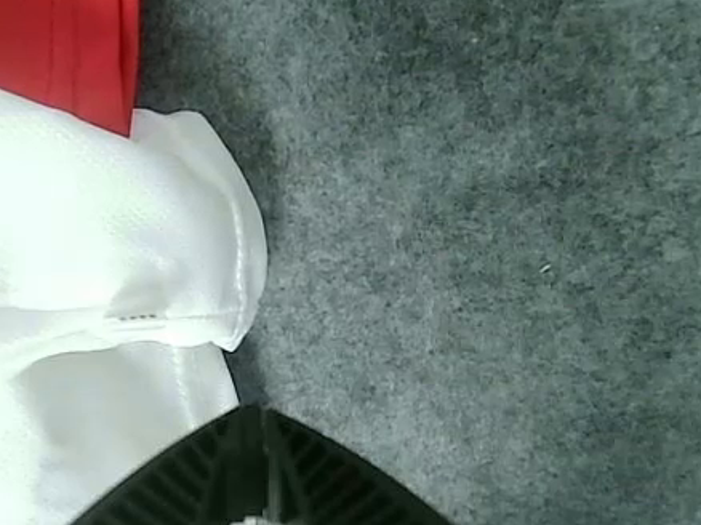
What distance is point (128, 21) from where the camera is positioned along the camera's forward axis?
19.1cm

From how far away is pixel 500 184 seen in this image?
22.4cm

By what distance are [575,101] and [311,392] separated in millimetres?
120

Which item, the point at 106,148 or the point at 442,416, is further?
the point at 442,416

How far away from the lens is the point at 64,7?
18.5 centimetres

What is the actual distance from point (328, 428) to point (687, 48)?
15.6 cm

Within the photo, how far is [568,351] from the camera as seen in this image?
0.23 metres

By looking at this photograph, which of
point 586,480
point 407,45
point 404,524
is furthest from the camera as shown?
point 586,480

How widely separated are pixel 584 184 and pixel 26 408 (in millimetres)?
168

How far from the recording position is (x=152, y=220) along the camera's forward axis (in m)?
0.16

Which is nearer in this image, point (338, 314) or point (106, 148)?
point (106, 148)

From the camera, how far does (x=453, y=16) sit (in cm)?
21.5

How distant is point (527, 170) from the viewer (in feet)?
0.73

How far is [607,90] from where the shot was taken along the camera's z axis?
0.722 ft

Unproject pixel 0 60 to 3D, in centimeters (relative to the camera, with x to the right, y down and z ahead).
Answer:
(-8.6, -5.0, 17.7)

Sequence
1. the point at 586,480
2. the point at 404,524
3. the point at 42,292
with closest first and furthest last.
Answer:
the point at 404,524 → the point at 42,292 → the point at 586,480

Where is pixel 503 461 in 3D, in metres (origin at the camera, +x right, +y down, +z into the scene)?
(0.051, 0.066, 0.240)

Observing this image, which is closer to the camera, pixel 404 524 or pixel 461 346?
pixel 404 524

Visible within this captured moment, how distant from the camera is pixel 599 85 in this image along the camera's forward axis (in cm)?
22.0

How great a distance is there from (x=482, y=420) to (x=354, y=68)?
4.67 inches

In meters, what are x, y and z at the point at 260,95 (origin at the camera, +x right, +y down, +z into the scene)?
(-0.027, -0.050, 0.218)

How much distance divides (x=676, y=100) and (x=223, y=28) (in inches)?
5.27

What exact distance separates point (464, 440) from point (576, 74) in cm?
11.8
